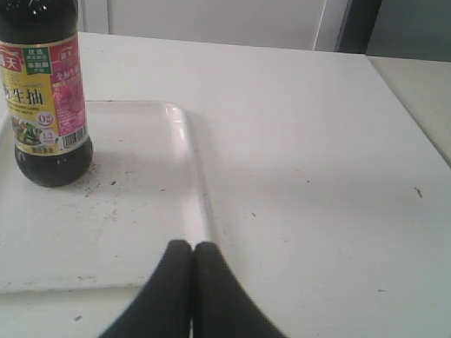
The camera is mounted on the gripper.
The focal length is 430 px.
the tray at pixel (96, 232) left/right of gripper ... left
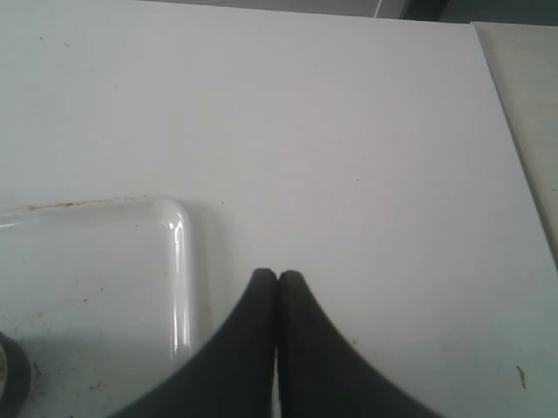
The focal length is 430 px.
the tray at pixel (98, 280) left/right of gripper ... left
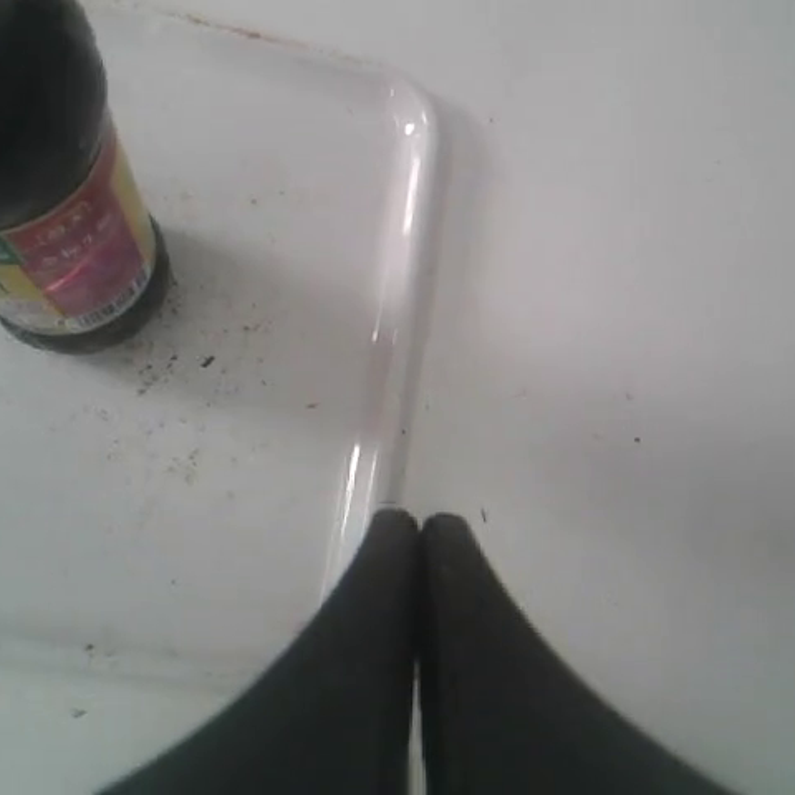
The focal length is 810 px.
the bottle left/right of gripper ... left
